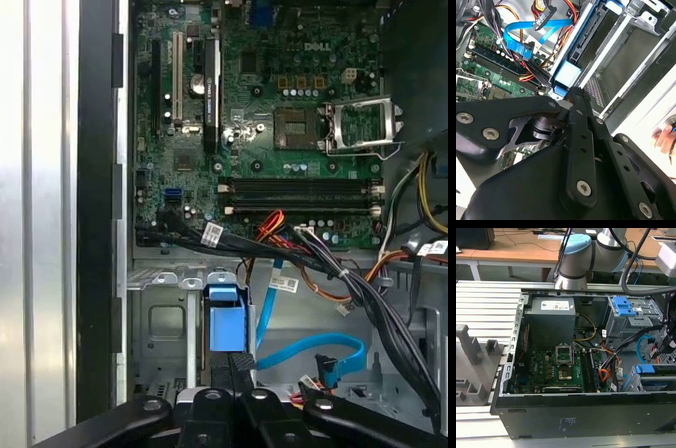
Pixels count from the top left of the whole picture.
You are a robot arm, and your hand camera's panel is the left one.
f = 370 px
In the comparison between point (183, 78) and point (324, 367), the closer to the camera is point (324, 367).
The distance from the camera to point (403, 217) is 387 millimeters.
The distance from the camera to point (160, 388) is 355 millimeters.
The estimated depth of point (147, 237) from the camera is 327 millimeters.
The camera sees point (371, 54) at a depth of 381 millimeters.
